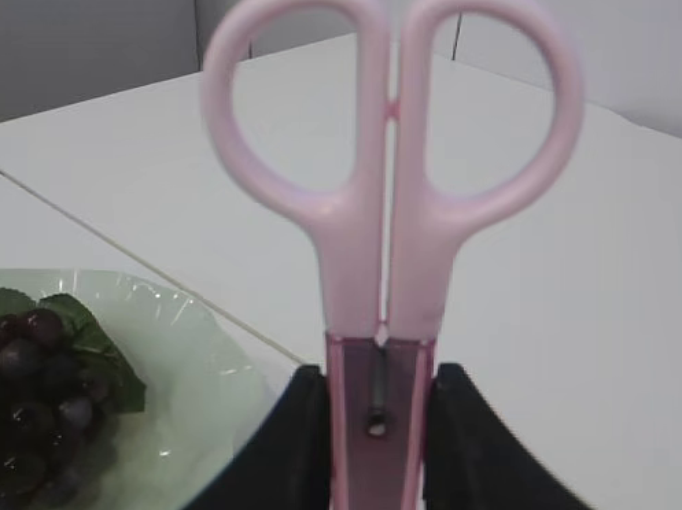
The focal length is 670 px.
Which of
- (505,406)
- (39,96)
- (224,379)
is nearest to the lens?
(224,379)

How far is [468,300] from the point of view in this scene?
1.542 ft

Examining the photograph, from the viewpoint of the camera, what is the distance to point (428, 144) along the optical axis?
0.69 metres

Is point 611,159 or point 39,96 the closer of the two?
point 611,159

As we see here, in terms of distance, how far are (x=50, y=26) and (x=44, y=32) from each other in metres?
0.01

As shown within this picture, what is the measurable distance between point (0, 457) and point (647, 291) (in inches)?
16.65

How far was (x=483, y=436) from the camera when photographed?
90mm

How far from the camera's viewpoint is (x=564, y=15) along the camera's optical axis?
811 mm

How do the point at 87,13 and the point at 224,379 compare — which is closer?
the point at 224,379

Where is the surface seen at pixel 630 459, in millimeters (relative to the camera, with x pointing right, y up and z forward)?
(156, -111, 360)

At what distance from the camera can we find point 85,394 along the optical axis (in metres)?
0.33

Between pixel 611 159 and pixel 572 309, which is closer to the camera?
pixel 572 309

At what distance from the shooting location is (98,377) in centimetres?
34.5

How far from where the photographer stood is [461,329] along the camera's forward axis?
44.4cm

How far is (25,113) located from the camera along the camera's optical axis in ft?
3.46

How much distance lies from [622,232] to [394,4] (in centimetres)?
53.9

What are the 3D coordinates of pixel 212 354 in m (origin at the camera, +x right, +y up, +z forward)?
(-0.065, -0.050, 0.345)

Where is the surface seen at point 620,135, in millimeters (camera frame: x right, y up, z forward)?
(315, 135, 743)

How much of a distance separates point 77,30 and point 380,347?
1.10 m

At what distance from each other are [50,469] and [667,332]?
381 mm

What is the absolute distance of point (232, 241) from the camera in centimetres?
51.5

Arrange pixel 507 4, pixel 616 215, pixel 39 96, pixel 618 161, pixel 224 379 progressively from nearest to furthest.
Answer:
1. pixel 507 4
2. pixel 224 379
3. pixel 616 215
4. pixel 618 161
5. pixel 39 96
